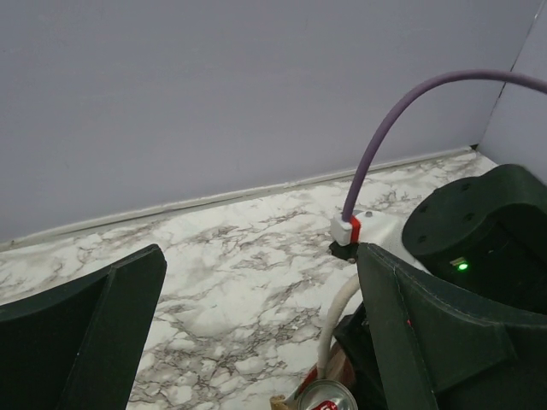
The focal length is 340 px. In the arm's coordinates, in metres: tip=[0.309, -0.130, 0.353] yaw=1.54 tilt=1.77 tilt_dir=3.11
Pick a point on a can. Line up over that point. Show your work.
Can: pixel (323, 395)
Where the gripper would land: below the image
Gap right in the image ≈ 0.052 m
Gap up in the image ≈ 0.022 m
Image right, in the arm's axes = (cos(yaw), sin(yaw)) = (cos(1.54), sin(1.54)) = (0.031, 1.000)
Image up, in the arm's axes = (-sin(yaw), cos(yaw)) = (-1.000, 0.031)
Move = gap right × image right + gap up × image up = 0.052 × (0.031, 1.000) + 0.022 × (-1.000, 0.031) = (-0.020, 0.053) m
Goal = tip + move = (0.309, -0.130) + (-0.020, 0.053) = (0.289, -0.077) m
Distance to move = √((-0.020)² + 0.053²) = 0.057 m
Lined up before moving (within 0.02 m)? 0.057 ≥ 0.02, so no
